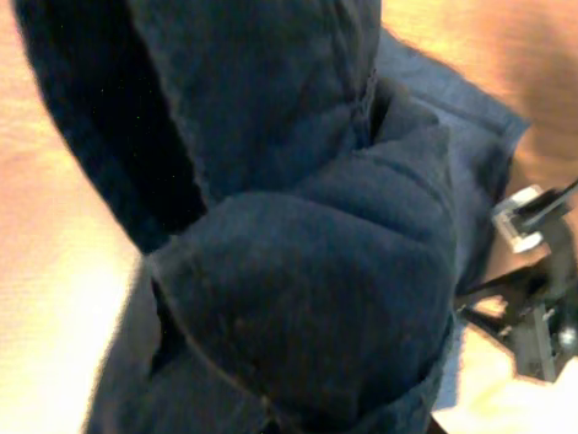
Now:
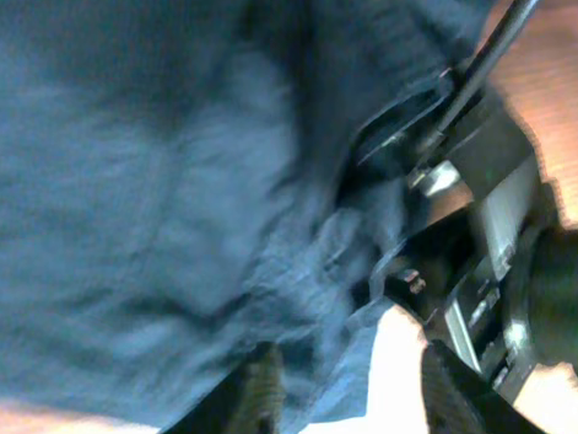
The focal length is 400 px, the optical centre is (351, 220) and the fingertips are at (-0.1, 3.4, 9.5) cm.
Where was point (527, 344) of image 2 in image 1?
[572, 341]
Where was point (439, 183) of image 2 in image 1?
[527, 245]
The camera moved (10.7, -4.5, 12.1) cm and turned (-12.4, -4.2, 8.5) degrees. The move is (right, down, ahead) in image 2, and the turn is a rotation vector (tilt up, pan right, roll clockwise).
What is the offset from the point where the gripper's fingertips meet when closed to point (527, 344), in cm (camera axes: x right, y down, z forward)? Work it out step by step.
Match in image 1: (572, 341)
Lens distortion: small
Corrected for the turn = (572, 341) rotated by (12.4, 4.2, -8.5) degrees = (613, 219)
Parallax in y = 219 - 344 = -125 px
Pixels from centre = 219 - 220 = -1 px
Depth = (focal length * move down - pixels from centre * move ahead) / parallax = (400 * (-4.5) - (-1) * 12.1) / (-125) = (-1800 - (-12.1)) / (-125) = -1787.9 / (-125) = 14.3 cm
Right of the camera = (x - centre x) * depth / focal length = (527 - 351) * 14.3 / 400 = 6.3 cm
Down from the camera = (y - centre y) * depth / focal length = (344 - 220) * 14.3 / 400 = 4.4 cm
From the fingertips = (right, down, depth) - fingertips = (6.3, 4.4, 14.3) - (-0.1, 3.4, 9.5) = (6.4, 1.0, 4.8) cm
Between the fingers? no
